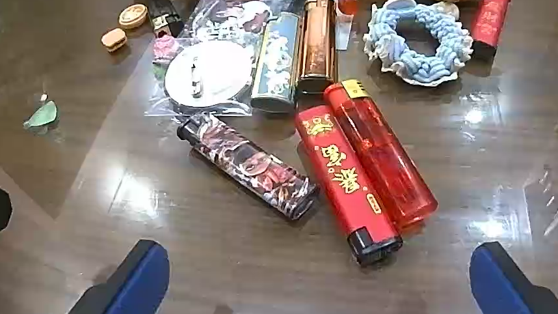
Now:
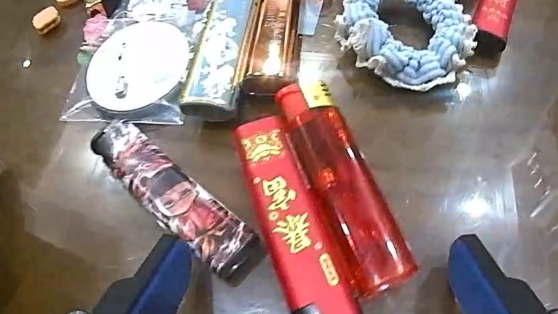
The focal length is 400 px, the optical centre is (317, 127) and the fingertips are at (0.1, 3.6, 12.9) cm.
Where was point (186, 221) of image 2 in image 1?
[265, 178]
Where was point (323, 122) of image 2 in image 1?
[361, 108]
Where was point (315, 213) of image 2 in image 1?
[360, 168]
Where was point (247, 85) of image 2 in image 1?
[301, 85]
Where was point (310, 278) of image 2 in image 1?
[360, 210]
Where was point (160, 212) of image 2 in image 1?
[242, 174]
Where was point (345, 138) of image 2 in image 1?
[378, 118]
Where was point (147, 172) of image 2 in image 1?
[229, 147]
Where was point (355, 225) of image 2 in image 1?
[390, 175]
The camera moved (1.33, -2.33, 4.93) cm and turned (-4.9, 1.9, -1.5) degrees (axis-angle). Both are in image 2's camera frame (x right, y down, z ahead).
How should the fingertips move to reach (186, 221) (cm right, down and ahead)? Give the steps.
Same point in image 1: (265, 178)
Lens distortion: small
Corrected for the turn = (265, 178) rotated by (4.9, -1.9, 1.5) degrees = (251, 142)
Disparity in y = 142 − 221 = -79 px
Pixels from centre = 142 − 127 = 15 px
Depth = (focal length × move down − pixels from centre × move ahead) ÷ disparity = (400 × (-2.33) − 15 × 4.93) ÷ (-79) = (-932 − 73.95) ÷ (-79) = -1005.95 ÷ (-79) = 12.7 cm
Right of the camera ≈ -4.4 cm
Down from the camera ≈ 3.2 cm
Offset = (right, down, depth) − fingertips = (-4.4, 3.2, 12.7) − (0.1, 3.6, 12.9) = (-4.5, -0.4, -0.2) cm
Between the fingers? maybe
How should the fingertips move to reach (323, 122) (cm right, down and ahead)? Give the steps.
Same point in image 1: (361, 108)
Lens distortion: small
Corrected for the turn = (361, 108) rotated by (4.9, -1.9, 1.5) degrees = (349, 75)
Disparity in y = 75 − 122 = -47 px
Pixels from centre = 75 − 127 = -52 px
Depth = (focal length × move down − pixels from centre × move ahead) ÷ disparity = (400 × (-2.33) − (-52) × 4.93) ÷ (-47) = (-932 − (-256.36)) ÷ (-47) = -675.64 ÷ (-47) = 14.4 cm
Right of the camera = (x − centre x) × depth ÷ focal length = (323 − 317) × 14.4 ÷ 400 = 0.2 cm
Down from the camera = (y − centre y) × depth ÷ focal length = (122 − 127) × 14.4 ÷ 400 = -0.2 cm
Offset = (right, down, depth) − fingertips = (0.2, -0.2, 14.4) − (0.1, 3.6, 12.9) = (0.1, -3.8, 1.5) cm
Between the fingers? no
